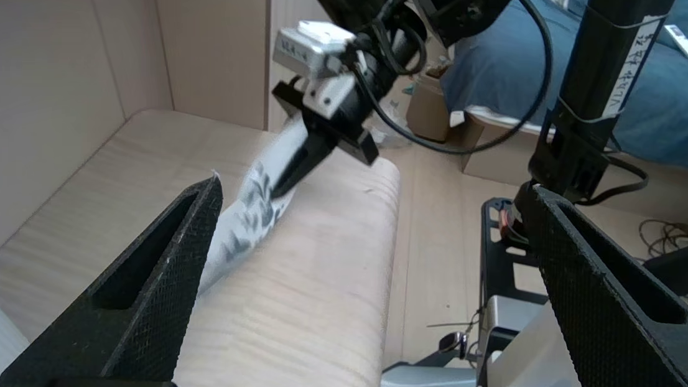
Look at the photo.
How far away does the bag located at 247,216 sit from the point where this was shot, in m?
The bag located at 247,216 sits about 0.357 m away.
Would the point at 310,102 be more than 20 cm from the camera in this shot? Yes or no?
Yes.
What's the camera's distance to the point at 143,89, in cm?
The point at 143,89 sits about 50.2 cm away.
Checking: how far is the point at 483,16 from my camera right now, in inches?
I'd estimate 14.9 in.
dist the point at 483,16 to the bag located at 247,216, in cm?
About 28.4 cm apart.
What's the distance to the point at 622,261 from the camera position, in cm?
Maybe 9.0 cm.
